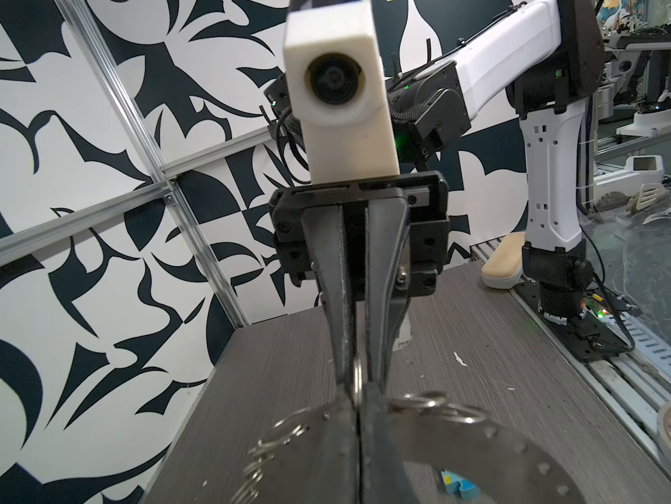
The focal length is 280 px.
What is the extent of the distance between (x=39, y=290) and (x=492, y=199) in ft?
3.044

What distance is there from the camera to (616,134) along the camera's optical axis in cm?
104.0

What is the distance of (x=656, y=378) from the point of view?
349 millimetres

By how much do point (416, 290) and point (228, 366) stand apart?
0.675 m

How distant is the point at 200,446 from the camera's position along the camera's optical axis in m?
0.545

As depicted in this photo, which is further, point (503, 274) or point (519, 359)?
point (503, 274)

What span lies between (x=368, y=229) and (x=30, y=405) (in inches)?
22.38

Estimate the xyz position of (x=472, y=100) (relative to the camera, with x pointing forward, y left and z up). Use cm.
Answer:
(25.8, -13.2, 13.7)

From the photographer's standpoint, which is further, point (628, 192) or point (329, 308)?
point (628, 192)

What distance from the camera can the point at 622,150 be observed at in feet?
3.042

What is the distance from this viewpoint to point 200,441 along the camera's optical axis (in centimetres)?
55.5

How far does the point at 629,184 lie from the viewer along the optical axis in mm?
680

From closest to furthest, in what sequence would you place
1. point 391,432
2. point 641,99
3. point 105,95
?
1. point 391,432
2. point 105,95
3. point 641,99

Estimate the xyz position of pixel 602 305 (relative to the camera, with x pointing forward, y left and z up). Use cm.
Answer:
(47.0, -47.4, -8.9)

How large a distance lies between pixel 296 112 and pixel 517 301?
1.964ft

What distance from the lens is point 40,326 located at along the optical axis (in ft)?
1.512

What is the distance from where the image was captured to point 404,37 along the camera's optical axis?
0.596m

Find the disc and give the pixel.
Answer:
(486, 440)
